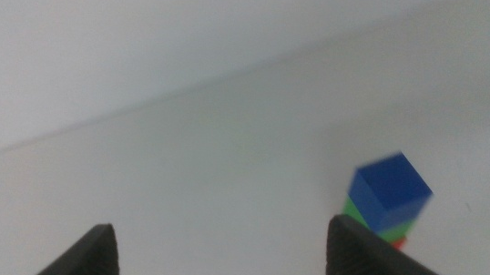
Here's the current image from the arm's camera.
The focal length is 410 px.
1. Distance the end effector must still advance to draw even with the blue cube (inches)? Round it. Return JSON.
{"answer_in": 9}
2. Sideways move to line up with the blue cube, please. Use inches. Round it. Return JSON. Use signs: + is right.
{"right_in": 6}
